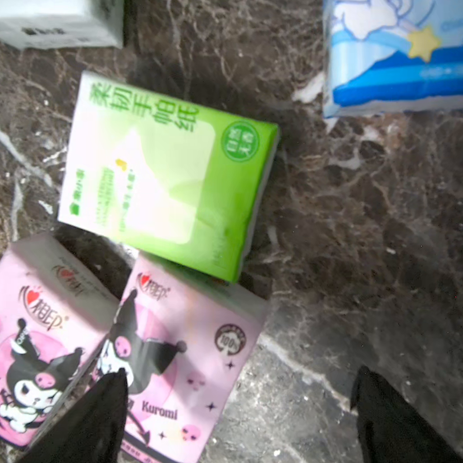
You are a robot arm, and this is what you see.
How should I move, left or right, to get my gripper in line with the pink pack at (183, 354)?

For the pink pack at (183, 354), it's left.

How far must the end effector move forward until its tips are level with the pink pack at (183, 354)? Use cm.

That'd be 1.3 cm.

